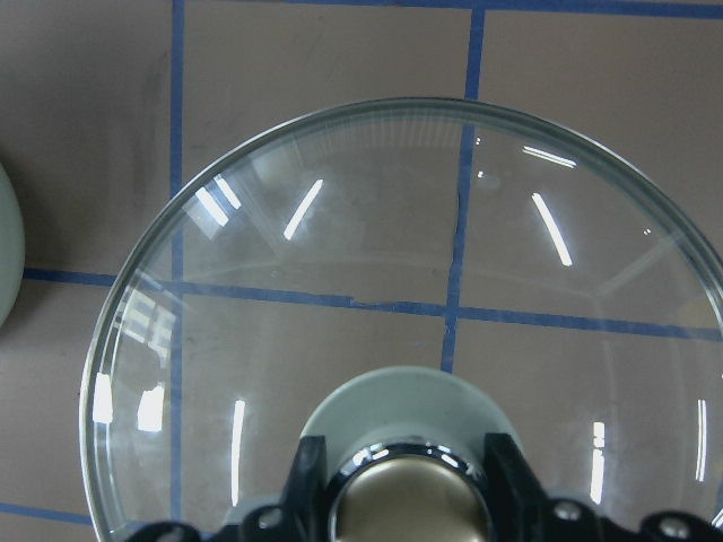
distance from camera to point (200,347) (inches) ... 15.6
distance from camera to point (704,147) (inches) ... 15.2
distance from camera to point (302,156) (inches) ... 8.3
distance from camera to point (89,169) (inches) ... 17.3
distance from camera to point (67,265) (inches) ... 18.0
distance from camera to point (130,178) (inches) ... 17.2
